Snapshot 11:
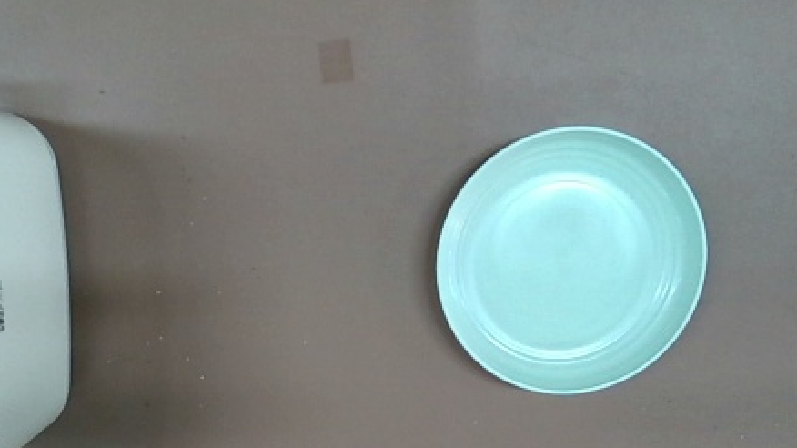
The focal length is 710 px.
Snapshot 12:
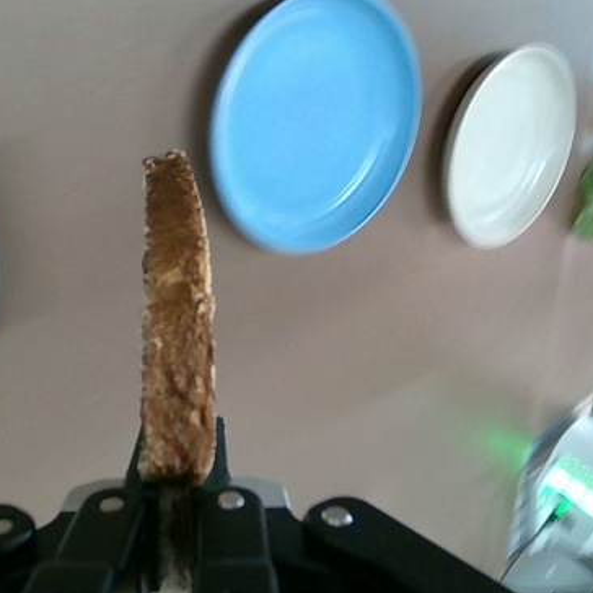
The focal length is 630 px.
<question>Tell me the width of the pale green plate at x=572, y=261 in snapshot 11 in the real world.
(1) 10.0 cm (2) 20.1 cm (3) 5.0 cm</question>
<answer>2</answer>
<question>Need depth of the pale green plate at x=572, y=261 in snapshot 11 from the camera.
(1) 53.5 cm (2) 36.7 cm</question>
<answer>1</answer>
